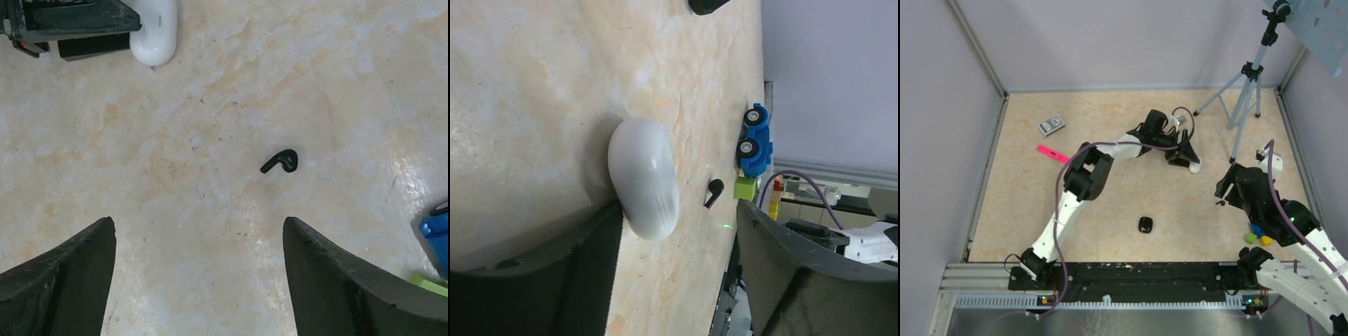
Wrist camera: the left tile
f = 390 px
**Question:** sideways offset the white case at 153,12 vs gripper
A) left 4.2cm
B) right 4.2cm
**Answer:** A)

